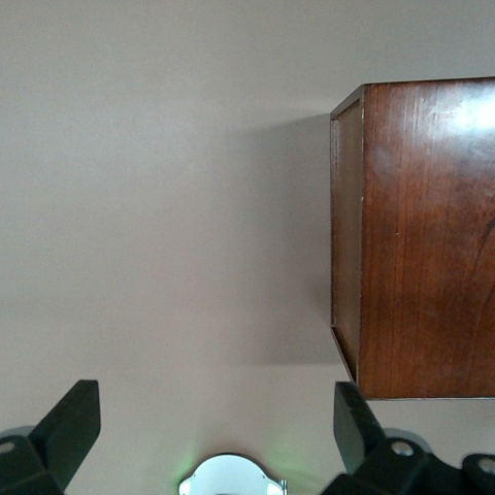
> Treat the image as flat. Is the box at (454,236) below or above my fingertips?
above
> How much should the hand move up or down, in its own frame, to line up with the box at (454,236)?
2.2 in up
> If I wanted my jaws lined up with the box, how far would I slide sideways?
9.1 in to the right
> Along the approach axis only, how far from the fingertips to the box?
approx. 10.2 in
